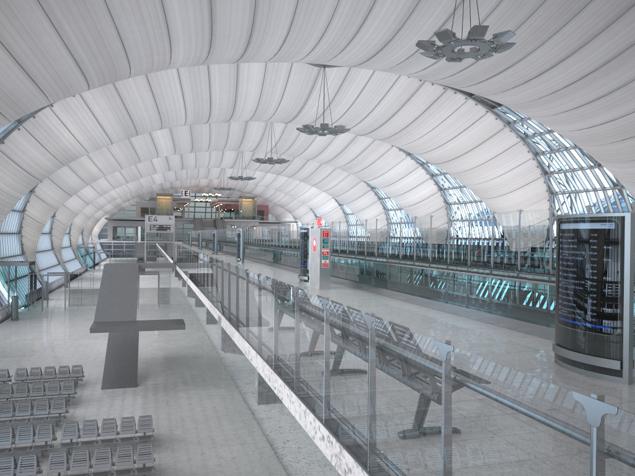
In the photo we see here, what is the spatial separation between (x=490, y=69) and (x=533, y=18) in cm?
463

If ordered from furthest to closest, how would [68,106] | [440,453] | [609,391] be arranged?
1. [68,106]
2. [609,391]
3. [440,453]

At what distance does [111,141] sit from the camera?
145ft

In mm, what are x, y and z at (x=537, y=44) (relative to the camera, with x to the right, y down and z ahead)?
(11785, -10389, 29481)

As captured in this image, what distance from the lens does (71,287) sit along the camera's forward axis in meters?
46.6

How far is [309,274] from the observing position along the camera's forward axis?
58.5 feet

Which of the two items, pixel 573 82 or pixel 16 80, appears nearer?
pixel 16 80

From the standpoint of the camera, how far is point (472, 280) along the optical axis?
10.9 meters

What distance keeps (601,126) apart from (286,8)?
2211 cm

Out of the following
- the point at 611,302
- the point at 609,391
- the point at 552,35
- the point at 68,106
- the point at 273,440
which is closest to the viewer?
the point at 609,391

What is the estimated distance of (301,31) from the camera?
27758mm

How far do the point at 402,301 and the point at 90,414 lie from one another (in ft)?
42.6

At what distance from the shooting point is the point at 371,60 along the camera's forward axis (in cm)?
3239

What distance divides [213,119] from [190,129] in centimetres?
1269

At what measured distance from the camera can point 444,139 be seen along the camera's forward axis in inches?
1952

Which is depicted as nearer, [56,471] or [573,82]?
[56,471]

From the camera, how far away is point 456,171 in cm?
5433

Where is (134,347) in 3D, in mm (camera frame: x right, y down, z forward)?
(-8768, 5255, 26402)

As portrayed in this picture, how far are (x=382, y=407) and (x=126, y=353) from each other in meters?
24.6

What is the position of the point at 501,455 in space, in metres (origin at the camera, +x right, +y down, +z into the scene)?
(0.77, 0.91, 2.31)

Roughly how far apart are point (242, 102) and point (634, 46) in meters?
27.3

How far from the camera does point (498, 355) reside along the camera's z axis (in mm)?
7437

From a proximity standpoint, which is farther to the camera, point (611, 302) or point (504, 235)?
point (504, 235)
